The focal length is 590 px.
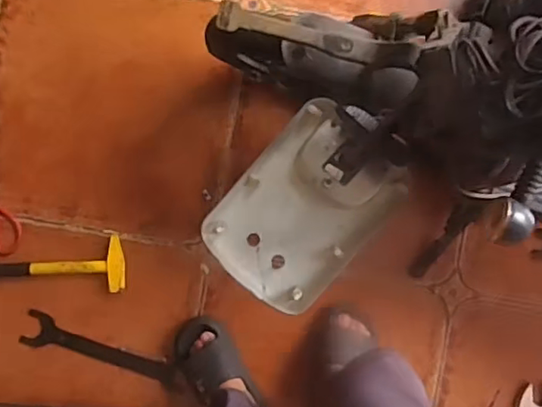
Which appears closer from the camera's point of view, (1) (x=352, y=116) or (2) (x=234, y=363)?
(1) (x=352, y=116)

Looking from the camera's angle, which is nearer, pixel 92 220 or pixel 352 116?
pixel 352 116

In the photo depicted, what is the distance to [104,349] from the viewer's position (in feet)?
3.785

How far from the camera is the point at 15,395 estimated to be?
113.9cm

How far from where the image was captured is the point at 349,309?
113.9 centimetres

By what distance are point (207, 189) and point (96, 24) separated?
1.268ft

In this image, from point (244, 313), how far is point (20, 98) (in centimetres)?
60.4

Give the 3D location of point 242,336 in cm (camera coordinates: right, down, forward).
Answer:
(-5.6, 25.9, 114.3)

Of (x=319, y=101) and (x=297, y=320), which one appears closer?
(x=319, y=101)

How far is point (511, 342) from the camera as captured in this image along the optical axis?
46.14 inches

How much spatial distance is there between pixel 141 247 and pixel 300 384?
0.417m

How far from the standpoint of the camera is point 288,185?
77.8 centimetres

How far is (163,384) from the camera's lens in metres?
1.153

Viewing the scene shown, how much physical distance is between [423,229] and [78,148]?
704mm

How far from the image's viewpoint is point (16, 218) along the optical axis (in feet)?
3.738

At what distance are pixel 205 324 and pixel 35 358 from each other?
1.128 ft

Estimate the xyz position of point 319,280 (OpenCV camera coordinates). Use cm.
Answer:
(6.4, 10.1, 77.7)

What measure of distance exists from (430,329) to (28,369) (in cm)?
79.6

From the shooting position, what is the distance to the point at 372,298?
3.925 ft

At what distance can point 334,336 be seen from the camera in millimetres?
1140

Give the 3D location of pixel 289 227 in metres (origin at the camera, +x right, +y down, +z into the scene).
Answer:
(0.025, 0.032, 0.783)
